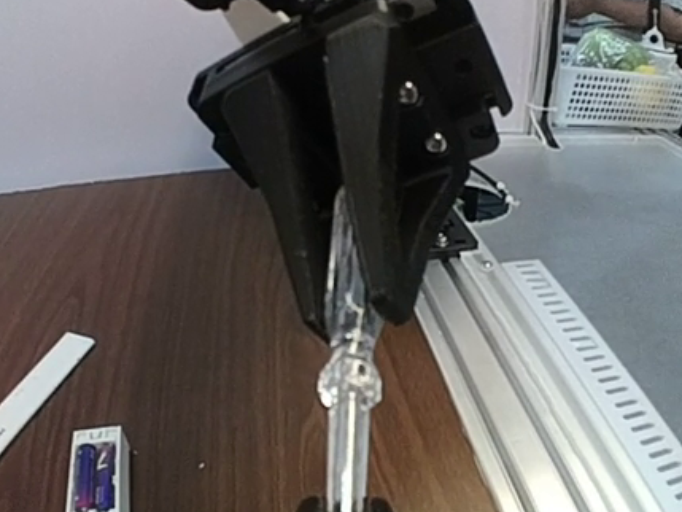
Please tell me the depth of pixel 202,479 as seen from the camera. The camera is 0.273 metres from pixel 202,479.
What's the depth of pixel 530,306 in this frame? Maybe 0.402 metres.
distance from camera to pixel 51,488? It's roughly 0.258 metres from the lens.
